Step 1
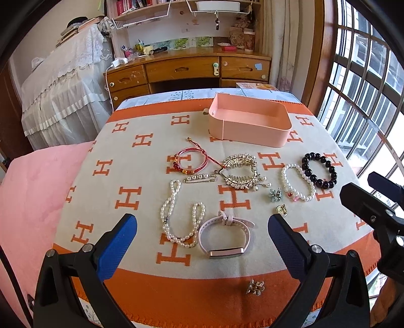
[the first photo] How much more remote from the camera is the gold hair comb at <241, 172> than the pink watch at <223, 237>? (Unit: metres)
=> 0.067
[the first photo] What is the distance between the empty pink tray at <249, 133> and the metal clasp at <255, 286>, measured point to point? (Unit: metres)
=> 0.260
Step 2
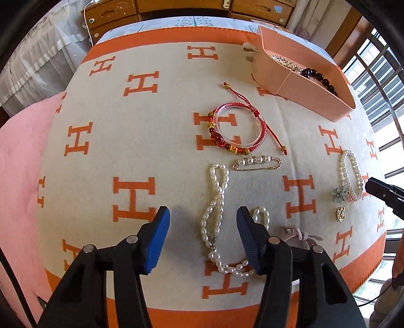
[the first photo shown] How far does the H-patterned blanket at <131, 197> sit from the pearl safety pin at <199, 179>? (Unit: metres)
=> 0.120
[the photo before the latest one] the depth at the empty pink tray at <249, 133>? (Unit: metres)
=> 0.286
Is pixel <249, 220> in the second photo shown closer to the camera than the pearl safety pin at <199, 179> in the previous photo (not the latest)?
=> Yes.
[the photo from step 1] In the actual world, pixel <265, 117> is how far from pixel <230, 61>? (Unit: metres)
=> 0.700
